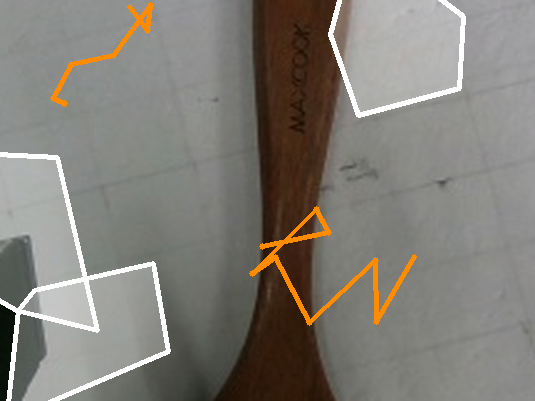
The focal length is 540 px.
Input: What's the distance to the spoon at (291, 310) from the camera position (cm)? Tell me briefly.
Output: 11.5 cm, roughly.
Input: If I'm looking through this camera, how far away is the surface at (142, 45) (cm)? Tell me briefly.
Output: Somewhere near 13.3 cm.
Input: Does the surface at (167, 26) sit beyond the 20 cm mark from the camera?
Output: No
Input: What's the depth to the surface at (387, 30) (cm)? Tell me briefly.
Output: Around 13.7 cm.
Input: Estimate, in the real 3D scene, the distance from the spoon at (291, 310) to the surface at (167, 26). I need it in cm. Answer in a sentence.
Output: They're about 7.6 cm apart.
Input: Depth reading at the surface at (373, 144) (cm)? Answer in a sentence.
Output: It's about 13.4 cm away.
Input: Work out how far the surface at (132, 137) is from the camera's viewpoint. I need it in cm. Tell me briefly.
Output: Roughly 13.1 cm from the viewpoint.
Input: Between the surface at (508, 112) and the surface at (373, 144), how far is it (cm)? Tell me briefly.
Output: Roughly 3.4 cm.
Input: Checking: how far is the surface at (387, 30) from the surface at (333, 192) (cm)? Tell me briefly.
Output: approx 4.2 cm
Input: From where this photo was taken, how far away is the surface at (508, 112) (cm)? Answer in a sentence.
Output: It's about 13.6 cm away.
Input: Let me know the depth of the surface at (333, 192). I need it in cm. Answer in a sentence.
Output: The camera is 13.2 cm from the surface at (333, 192).
